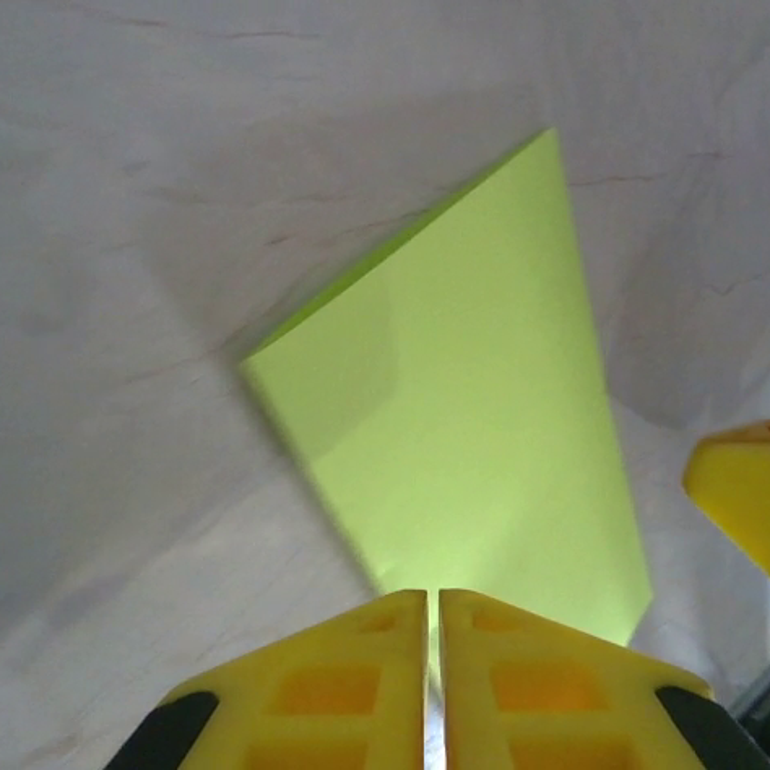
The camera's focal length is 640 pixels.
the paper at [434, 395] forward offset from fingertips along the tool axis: 2.4 inches.
